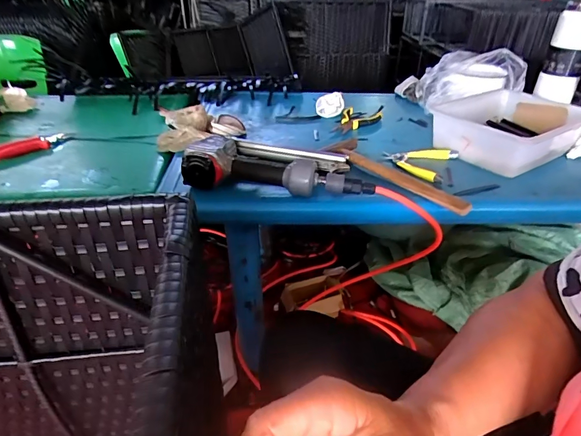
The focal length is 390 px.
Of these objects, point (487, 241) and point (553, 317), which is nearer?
point (553, 317)

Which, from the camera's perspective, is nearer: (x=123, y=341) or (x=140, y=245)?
(x=140, y=245)

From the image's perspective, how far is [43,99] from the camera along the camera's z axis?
3.213 feet

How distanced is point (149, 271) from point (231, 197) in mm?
226

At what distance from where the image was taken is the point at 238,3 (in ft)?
6.380

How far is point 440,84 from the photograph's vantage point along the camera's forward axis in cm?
92.2

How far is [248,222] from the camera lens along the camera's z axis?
58.8 cm

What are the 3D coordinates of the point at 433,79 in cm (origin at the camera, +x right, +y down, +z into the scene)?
(33.7, -32.7, 92.4)

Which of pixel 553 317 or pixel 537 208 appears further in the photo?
pixel 537 208

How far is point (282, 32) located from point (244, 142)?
108.8 cm

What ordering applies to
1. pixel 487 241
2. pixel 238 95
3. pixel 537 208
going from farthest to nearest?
pixel 487 241, pixel 238 95, pixel 537 208

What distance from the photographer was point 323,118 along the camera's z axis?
34.70 inches

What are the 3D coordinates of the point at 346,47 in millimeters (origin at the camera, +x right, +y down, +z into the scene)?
(291, -894, 2047)

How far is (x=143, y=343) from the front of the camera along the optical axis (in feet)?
1.447

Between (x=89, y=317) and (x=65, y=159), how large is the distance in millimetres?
398

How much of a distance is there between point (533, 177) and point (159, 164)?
66.5 cm

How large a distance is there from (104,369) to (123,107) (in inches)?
27.87

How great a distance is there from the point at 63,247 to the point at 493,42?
1.639 metres

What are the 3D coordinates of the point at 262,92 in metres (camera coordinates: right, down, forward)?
(-0.072, -0.322, 1.004)

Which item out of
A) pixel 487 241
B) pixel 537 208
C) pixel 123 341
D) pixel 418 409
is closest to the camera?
pixel 418 409

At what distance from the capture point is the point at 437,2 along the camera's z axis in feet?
5.982

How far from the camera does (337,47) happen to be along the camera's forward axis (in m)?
2.066

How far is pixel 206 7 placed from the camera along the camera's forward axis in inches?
74.78
